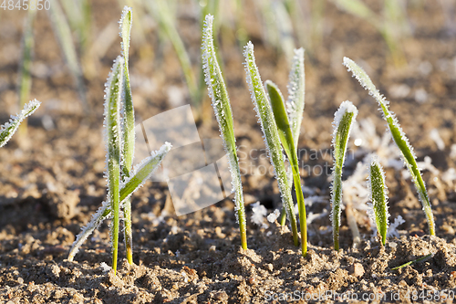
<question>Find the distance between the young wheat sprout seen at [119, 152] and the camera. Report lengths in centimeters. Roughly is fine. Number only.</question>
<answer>21</answer>
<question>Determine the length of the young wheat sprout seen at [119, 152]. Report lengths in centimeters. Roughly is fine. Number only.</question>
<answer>9</answer>
